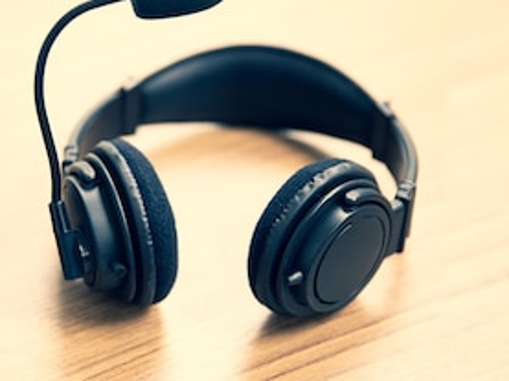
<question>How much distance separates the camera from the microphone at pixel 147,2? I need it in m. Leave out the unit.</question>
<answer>0.883</answer>
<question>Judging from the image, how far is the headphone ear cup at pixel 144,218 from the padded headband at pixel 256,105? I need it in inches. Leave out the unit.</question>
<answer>7.7</answer>
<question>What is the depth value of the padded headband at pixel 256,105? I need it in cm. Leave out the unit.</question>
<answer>108.4</answer>
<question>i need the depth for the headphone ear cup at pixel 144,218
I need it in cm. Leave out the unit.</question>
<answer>90.2</answer>
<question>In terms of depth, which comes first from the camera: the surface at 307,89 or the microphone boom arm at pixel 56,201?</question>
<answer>microphone boom arm at pixel 56,201</answer>
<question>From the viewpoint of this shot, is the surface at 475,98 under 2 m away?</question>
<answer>Yes.</answer>
